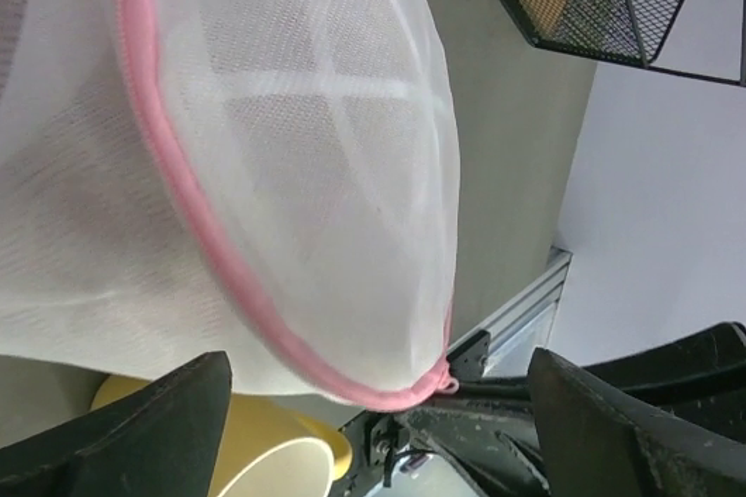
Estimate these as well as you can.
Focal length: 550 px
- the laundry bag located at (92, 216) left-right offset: 8 centimetres left.
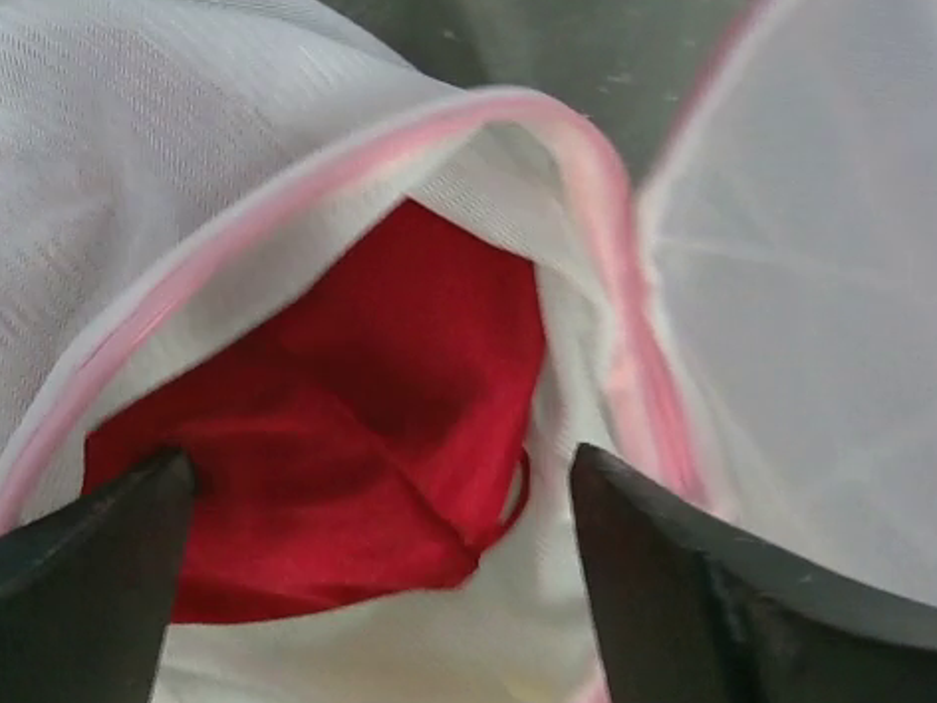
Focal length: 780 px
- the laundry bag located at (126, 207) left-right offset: 4 centimetres left.
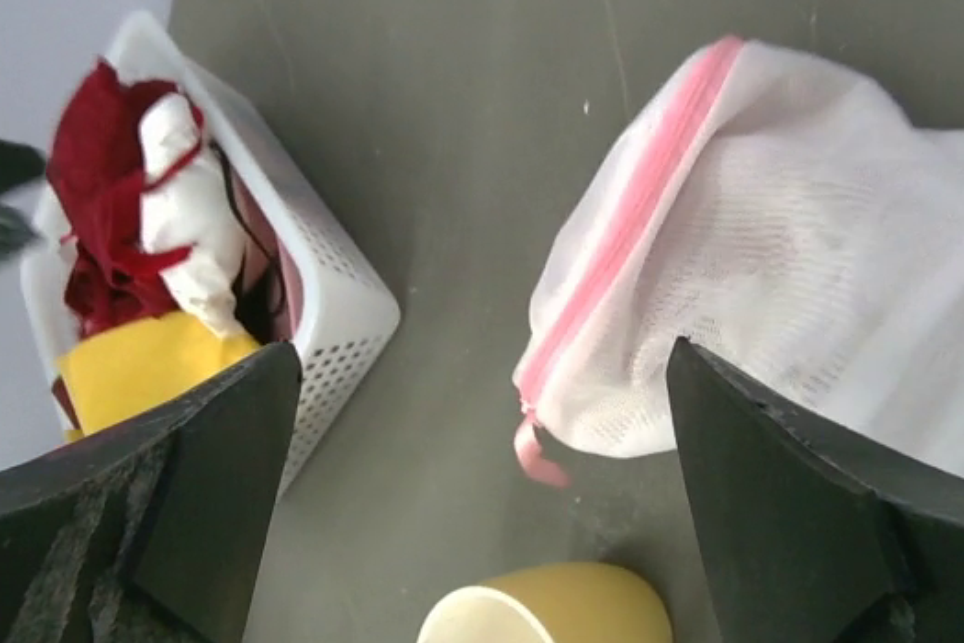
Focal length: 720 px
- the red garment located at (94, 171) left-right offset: 24 centimetres left.
